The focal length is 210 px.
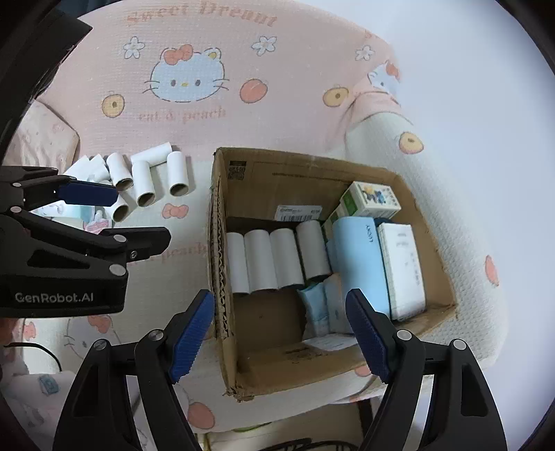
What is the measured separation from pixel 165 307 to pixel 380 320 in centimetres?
25.4

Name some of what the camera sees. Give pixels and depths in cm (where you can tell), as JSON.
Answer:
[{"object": "open cardboard box", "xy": [278, 170], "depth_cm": 26.9}, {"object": "light blue case", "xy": [361, 264], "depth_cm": 26.0}, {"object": "small green-and-white carton", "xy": [375, 200], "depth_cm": 28.6}, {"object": "white box", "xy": [402, 267]}]

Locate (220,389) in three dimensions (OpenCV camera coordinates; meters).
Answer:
(-0.072, 0.199, 0.210)

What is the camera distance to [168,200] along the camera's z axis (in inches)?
12.59

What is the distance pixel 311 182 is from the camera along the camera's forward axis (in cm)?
29.4

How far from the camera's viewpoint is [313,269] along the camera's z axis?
32.3 centimetres

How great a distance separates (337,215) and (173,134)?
39.2cm

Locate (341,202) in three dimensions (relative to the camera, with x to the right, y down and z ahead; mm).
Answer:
(101, -47, 326)

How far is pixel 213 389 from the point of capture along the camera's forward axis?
8.16 inches

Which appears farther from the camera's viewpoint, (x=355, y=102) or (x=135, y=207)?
(x=355, y=102)

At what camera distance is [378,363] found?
0.224 ft

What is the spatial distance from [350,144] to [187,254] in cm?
40.4

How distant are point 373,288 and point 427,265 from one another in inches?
4.02

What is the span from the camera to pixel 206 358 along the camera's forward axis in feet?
0.742

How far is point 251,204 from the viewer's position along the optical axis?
309mm

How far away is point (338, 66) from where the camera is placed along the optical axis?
0.401 metres

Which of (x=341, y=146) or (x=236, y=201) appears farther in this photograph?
(x=341, y=146)
